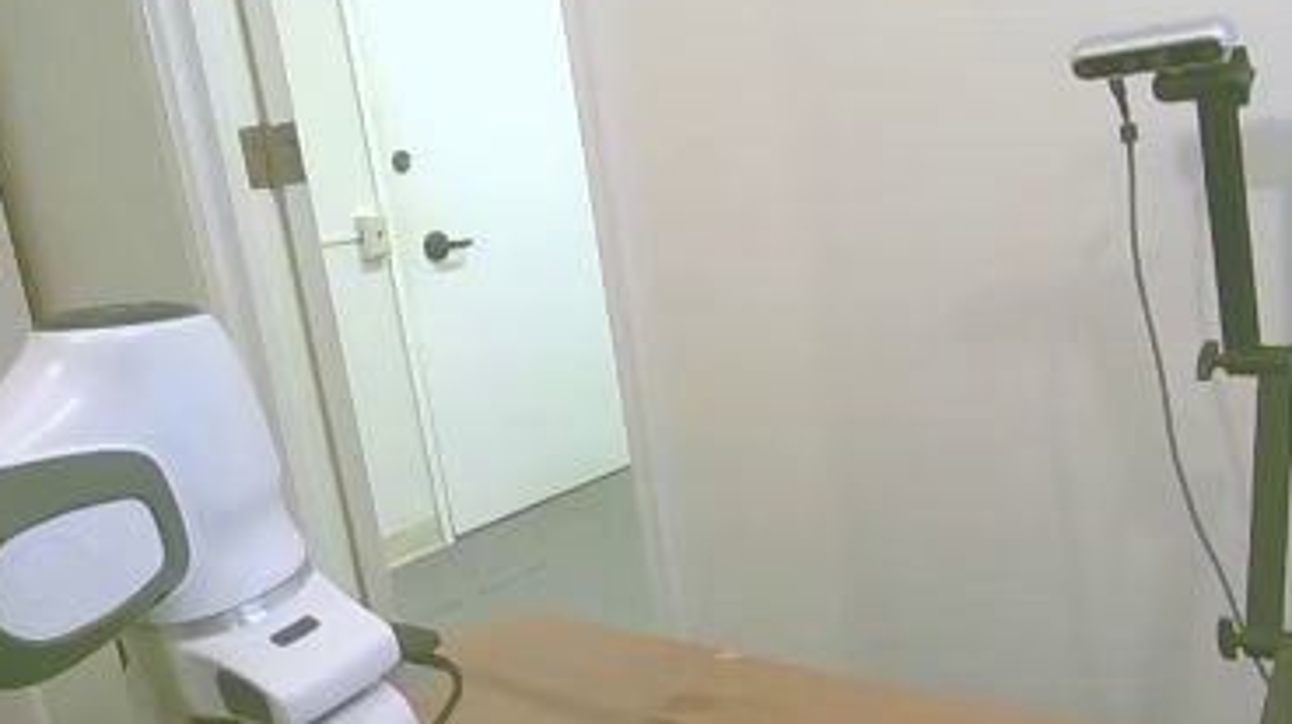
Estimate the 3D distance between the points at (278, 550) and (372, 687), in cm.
7.4
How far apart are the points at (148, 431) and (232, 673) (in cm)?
10.8
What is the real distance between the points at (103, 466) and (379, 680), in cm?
15.0
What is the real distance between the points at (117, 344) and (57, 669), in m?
0.131
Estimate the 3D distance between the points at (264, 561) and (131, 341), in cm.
11.2
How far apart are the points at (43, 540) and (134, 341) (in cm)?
9.2
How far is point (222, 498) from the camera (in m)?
0.589
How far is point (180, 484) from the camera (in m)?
0.572
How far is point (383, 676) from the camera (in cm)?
61.1
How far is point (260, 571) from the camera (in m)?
0.607
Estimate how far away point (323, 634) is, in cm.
60.5
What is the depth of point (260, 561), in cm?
60.7
